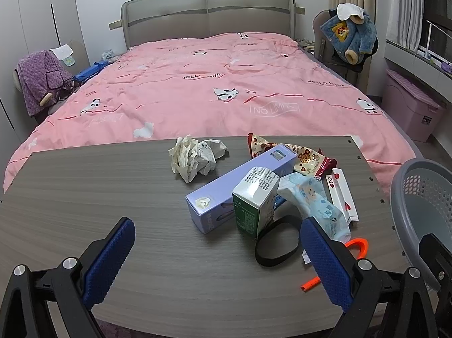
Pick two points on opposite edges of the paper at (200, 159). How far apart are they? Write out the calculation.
True size ≈ 6.6 cm
Endpoints: (176, 142), (214, 169)
Size in pixels = √((214 − 176)² + (169 − 142)²) = 47 px
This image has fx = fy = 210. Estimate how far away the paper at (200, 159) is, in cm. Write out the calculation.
Distance from the camera = focal length × true size / size in pixels = 210 × 6.6 / 47 = 29.5 cm
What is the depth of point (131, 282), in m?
0.190
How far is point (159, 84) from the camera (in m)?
0.773
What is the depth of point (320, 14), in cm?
109.5
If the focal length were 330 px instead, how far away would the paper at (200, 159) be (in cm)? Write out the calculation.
Distance from the camera = focal length × true size / size in pixels = 330 × 6.6 / 47 = 46.3 cm
